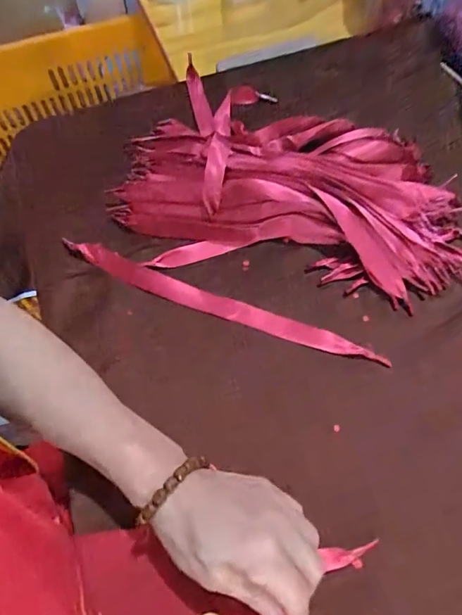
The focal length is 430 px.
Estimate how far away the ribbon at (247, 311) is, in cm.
38.1
